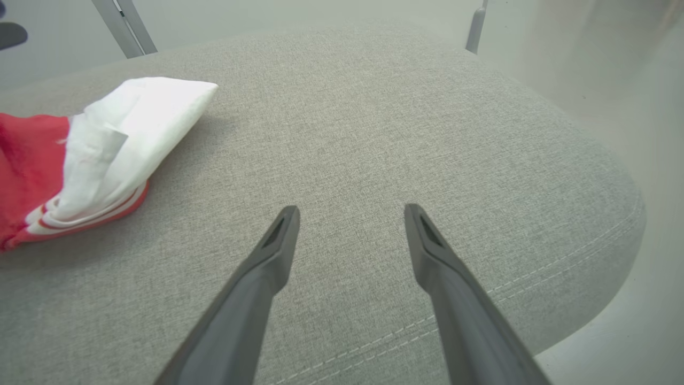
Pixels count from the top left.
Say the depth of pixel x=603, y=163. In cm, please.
Roughly 20.1 centimetres from the viewpoint.

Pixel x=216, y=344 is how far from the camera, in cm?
I'd estimate 5.6 centimetres.

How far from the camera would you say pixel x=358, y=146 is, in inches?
Estimated at 8.2 inches.

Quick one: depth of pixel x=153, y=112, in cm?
Somewhere near 18.3 centimetres.

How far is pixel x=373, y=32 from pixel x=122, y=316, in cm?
39.7 centimetres

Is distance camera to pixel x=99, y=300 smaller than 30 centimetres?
yes

